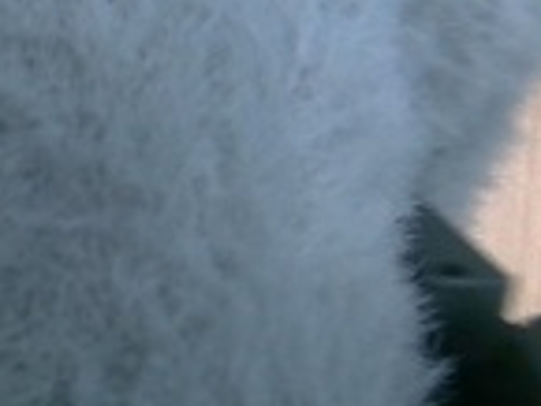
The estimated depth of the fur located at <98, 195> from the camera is 6.1 centimeters.
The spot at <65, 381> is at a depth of 5.8 centimeters.
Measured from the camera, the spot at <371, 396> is 7.2 centimeters away.
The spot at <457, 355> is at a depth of 8.5 centimeters.
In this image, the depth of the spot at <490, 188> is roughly 15.3 centimeters.
